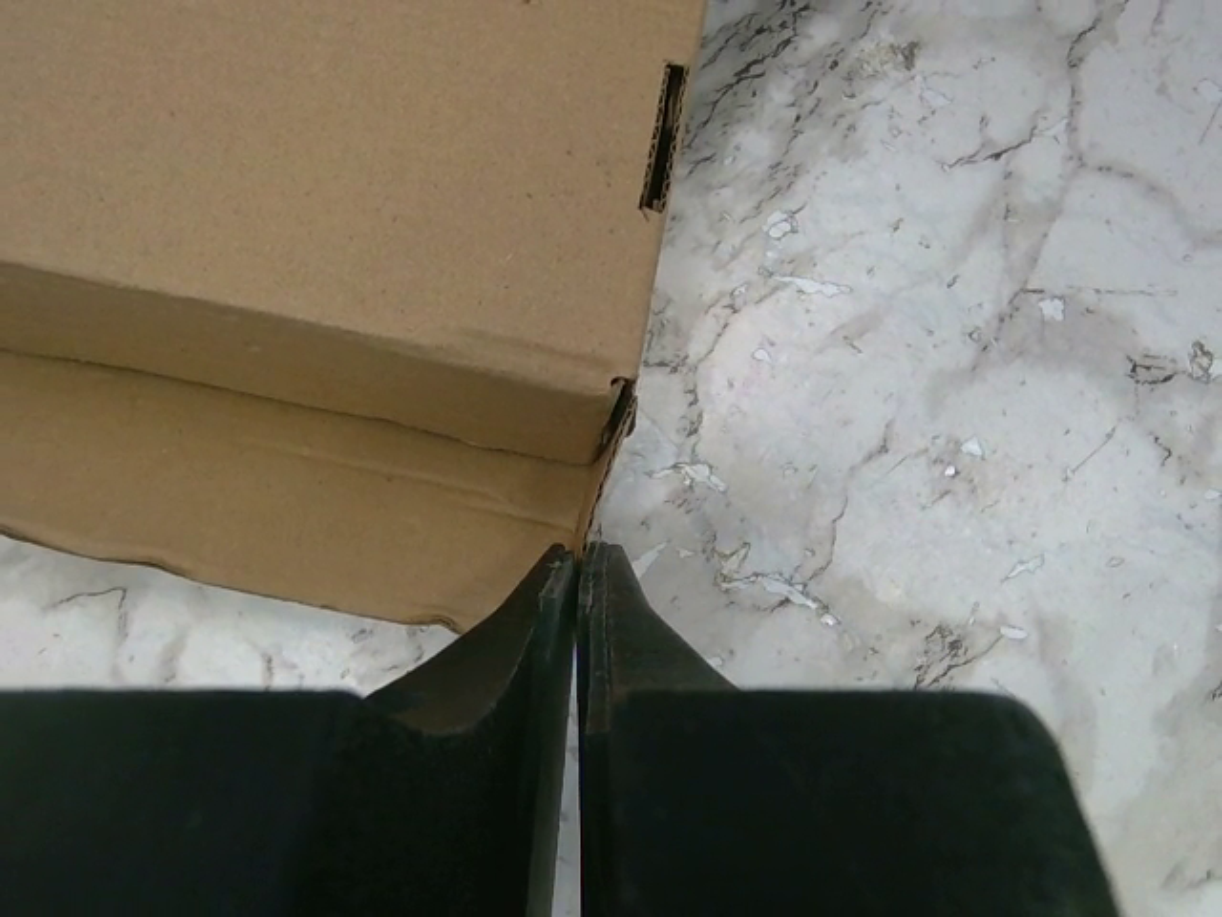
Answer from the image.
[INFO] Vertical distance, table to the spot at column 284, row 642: 0.0 cm
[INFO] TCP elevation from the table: 2.2 cm
